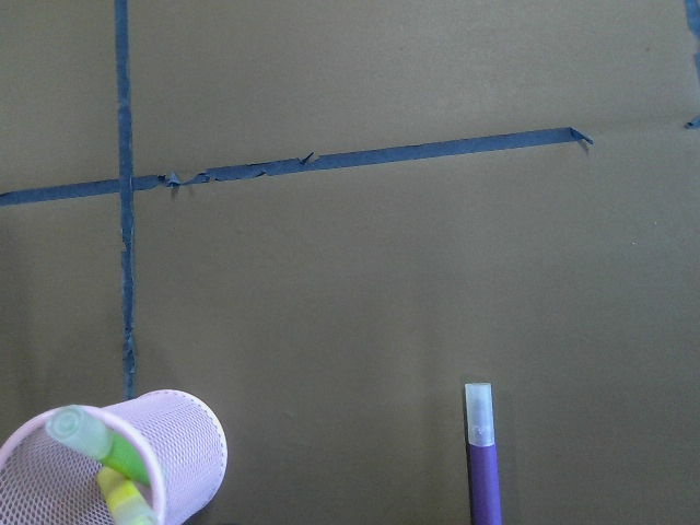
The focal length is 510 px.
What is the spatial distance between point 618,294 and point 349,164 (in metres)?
0.19

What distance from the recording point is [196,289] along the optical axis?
0.34m

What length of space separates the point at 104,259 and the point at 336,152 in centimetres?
17.8

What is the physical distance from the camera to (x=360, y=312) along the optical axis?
0.33 meters

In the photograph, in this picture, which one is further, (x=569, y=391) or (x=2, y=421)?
(x=2, y=421)

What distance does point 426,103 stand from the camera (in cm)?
34.4

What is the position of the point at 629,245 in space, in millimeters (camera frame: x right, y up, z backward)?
(175, 10, -319)

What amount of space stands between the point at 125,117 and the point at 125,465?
24.3 cm

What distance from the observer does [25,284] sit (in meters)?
0.36

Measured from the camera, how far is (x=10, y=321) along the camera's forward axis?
35.4 cm

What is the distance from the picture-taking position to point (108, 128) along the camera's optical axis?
1.199 ft

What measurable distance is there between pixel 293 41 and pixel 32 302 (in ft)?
0.85

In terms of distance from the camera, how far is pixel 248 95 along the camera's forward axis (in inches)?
14.09

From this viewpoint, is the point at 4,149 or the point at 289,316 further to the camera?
the point at 4,149

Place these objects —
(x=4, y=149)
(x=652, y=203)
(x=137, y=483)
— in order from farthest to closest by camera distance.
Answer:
(x=4, y=149)
(x=652, y=203)
(x=137, y=483)

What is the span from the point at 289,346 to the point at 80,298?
0.15 meters

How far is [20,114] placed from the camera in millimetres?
375

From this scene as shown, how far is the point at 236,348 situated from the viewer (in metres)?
0.34

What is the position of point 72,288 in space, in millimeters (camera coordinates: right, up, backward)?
(-194, -19, -353)

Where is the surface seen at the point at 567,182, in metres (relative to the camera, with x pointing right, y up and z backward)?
(0.140, 0.051, -0.328)

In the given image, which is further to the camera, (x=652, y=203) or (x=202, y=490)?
(x=652, y=203)

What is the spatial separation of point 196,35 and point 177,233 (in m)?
0.15

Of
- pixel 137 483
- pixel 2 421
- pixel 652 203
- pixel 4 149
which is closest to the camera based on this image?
pixel 137 483
